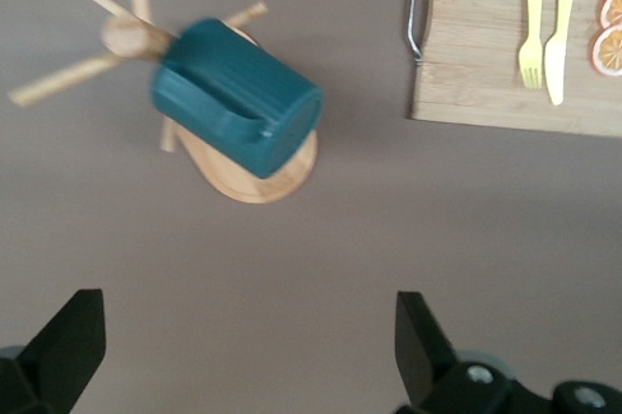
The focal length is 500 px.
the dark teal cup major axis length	11.3 cm
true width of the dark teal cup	7.3 cm
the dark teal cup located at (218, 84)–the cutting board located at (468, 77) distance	35.4 cm
